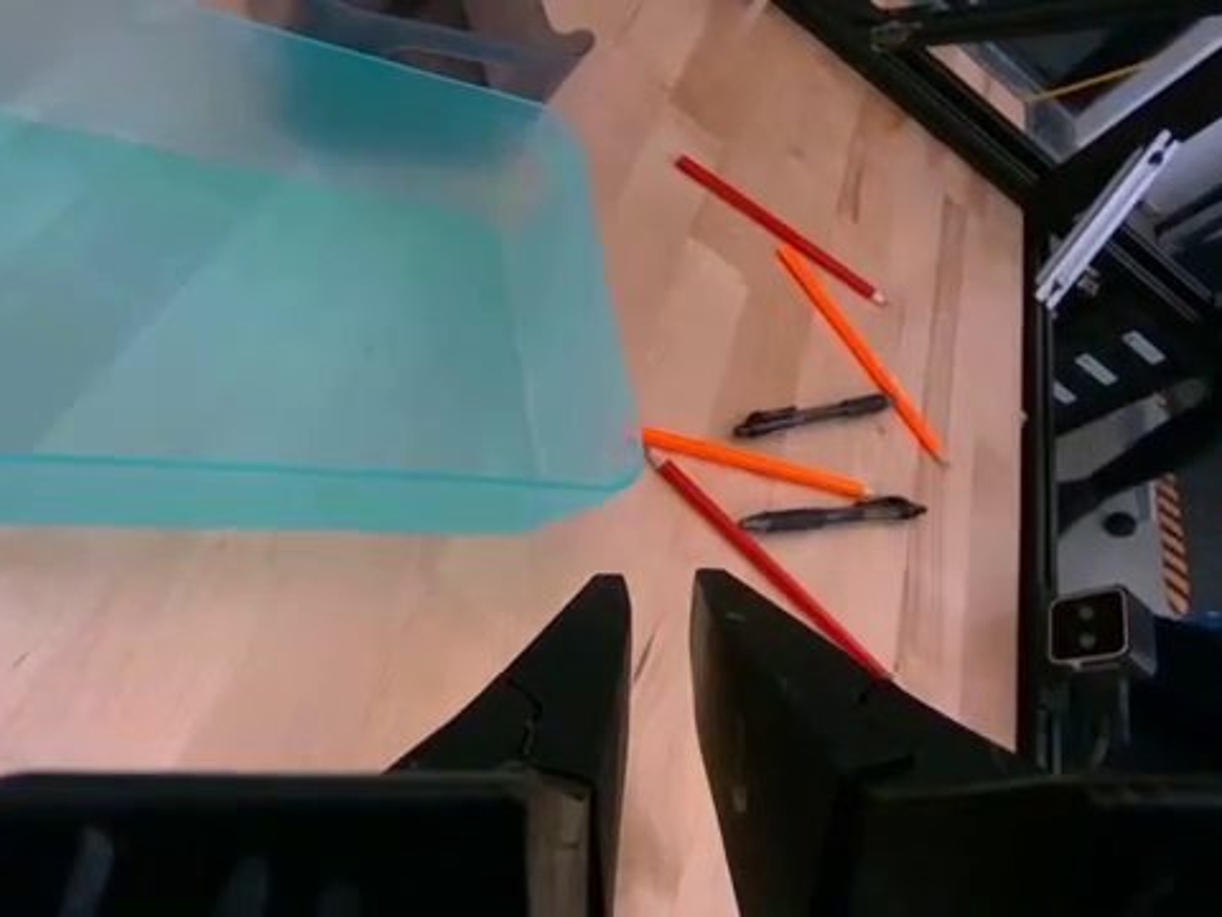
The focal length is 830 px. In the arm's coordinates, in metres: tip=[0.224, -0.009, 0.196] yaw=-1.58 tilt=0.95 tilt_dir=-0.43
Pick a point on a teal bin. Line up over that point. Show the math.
Teal bin: at (187, 289)
Where the gripper would land: (290, 788)
Offset right in the picture: about -0.069 m
Offset up in the picture: about 0.182 m
Picture right, in the arm's axes = (cos(yaw), sin(yaw)) = (cos(-1.58), sin(-1.58)) = (-0.009, -1.000)
Picture up, in the arm's axes = (-sin(yaw), cos(yaw)) = (1.000, -0.009)
Move = offset right * picture right + offset up * picture up = -0.069 * (-0.009, -1.000) + 0.182 * (1.000, -0.009) = (0.183, 0.067) m
Target = tip + move = (0.224, -0.009) + (0.183, 0.067) = (0.407, 0.058) m
Length of the move = sqrt(0.183^2 + 0.067^2) = 0.195 m
Already lined up (within 0.02 m)? 0.195 >= 0.02, so no
